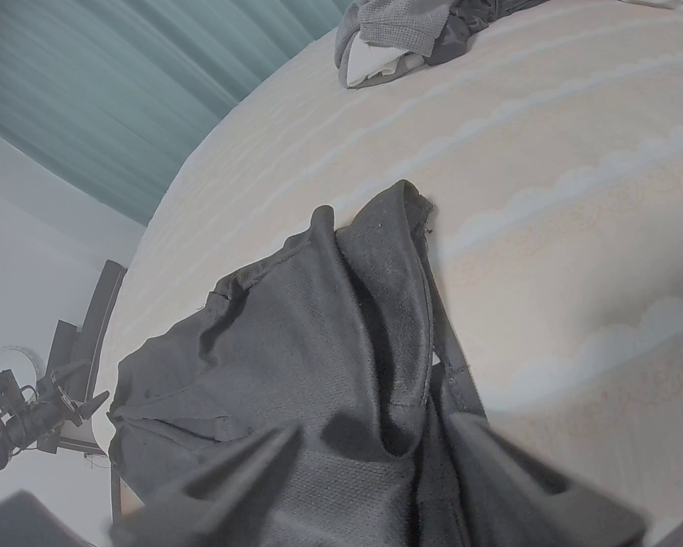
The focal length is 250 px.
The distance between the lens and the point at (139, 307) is 532 mm.
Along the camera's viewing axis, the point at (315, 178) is 237 mm out.
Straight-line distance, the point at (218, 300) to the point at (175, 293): 231 mm.
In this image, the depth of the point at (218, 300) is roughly 199 mm.
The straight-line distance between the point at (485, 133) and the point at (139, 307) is 723 mm.
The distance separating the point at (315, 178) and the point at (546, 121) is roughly 192 mm.
